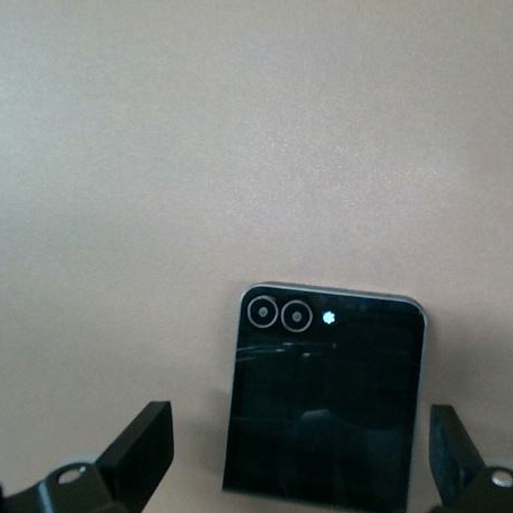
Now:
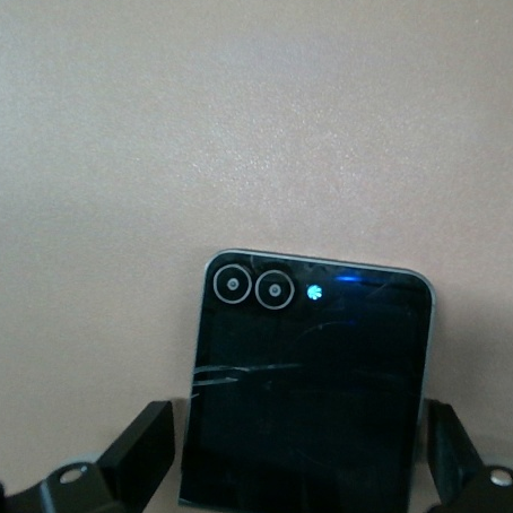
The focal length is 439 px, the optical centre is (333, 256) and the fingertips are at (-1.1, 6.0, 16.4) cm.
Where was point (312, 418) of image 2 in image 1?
[329, 419]
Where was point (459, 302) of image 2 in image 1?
[451, 321]
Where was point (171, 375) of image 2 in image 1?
[211, 386]
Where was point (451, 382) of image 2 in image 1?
[449, 383]
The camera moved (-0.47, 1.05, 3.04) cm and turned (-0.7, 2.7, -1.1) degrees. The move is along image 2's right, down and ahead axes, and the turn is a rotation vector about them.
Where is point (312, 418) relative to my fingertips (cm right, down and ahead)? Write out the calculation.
Same point in image 1: (329, 419)
Lens distortion: small
Corrected for the turn = (329, 419) rotated by (0.7, -2.7, 1.1) degrees = (305, 413)
Shift in x = 305 - 312 = -7 px, too small to triangulate
Estimated depth ≈ 13.9 cm
Right of the camera = (x - centre x) · depth / focal length = (312 - 333) · 13.9 / 439 = -0.7 cm
Down from the camera = (y - centre y) · depth / focal length = (418 - 256) · 13.9 / 439 = 5.1 cm
From the fingertips = (right, down, depth) - fingertips = (-0.7, 5.1, 13.9) - (-1.1, 6.0, 16.4) = (0.4, -0.9, -2.5) cm
Between the fingers? maybe
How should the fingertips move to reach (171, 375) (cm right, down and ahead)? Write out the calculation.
Same point in image 1: (211, 386)
Lens distortion: small
Corrected for the turn = (211, 386) rotated by (0.7, -2.7, 1.1) degrees = (186, 379)
Shift in x = 186 - 171 = 15 px
Pixels from centre = 186 - 333 = -147 px
Depth = (focal length · move right - pixels from centre · move ahead) / shift = (439 · (-0.47) - (-147) · 3.04) / 15 = (-206.33 - (-446.88)) / 15 = 240.55 / 15 = 16.0 cm
Right of the camera = (x - centre x) · depth / focal length = (171 - 333) · 16.0 / 439 = -5.9 cm
Down from the camera = (y - centre y) · depth / focal length = (375 - 256) · 16.0 / 439 = 4.3 cm
From the fingertips = (right, down, depth) - fingertips = (-5.9, 4.3, 16.0) - (-1.1, 6.0, 16.4) = (-4.8, -1.7, -0.4) cm
Between the fingers? maybe
